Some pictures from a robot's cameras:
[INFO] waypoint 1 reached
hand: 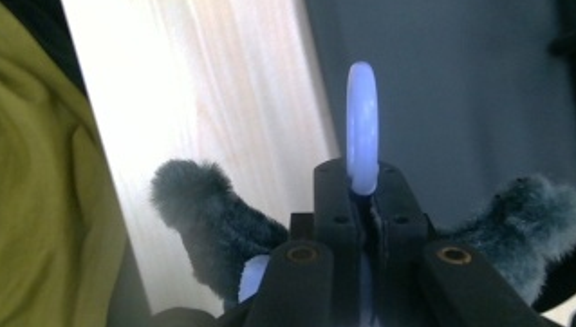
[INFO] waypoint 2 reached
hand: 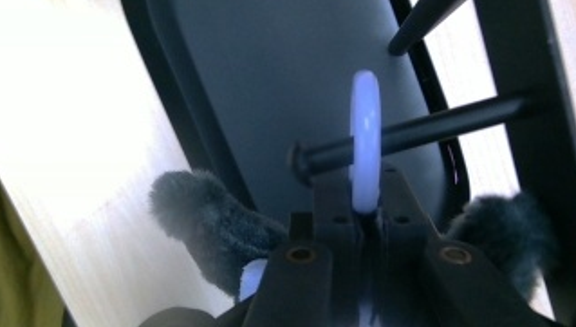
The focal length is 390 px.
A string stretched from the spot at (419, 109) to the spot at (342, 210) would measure 178 mm.
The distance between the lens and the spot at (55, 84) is 283 mm.
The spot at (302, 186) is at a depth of 265 mm.
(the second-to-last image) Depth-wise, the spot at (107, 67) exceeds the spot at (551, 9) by 46 mm.
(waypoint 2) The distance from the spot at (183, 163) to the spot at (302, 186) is 84 mm.
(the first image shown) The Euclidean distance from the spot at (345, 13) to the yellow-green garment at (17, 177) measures 282 mm.
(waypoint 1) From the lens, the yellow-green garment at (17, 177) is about 324 mm away.
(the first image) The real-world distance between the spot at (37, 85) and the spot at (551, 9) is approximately 376 mm.
